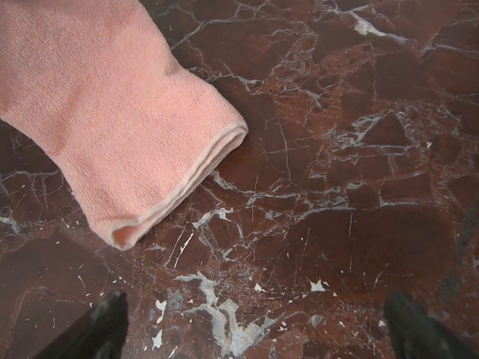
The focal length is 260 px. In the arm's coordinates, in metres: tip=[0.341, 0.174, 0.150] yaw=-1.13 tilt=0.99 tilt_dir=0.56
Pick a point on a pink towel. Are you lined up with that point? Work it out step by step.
Pink towel: at (57, 51)
Spot straight below the gripper: (282, 305)
Gap right in the image ≈ -0.191 m
Gap up in the image ≈ 0.200 m
Image right, in the arm's axes = (cos(yaw), sin(yaw)) = (cos(-1.13), sin(-1.13)) = (0.427, -0.904)
Image up, in the arm's axes = (-sin(yaw), cos(yaw)) = (0.904, 0.427)
Move = gap right * image right + gap up * image up = -0.191 * (0.427, -0.904) + 0.200 * (0.904, 0.427) = (0.099, 0.258) m
Goal = tip + move = (0.341, 0.174) + (0.099, 0.258) = (0.440, 0.432) m
Distance to move = sqrt(0.099^2 + 0.258^2) = 0.276 m
Lined up (within 0.02 m)? 0.276 >= 0.02, so no
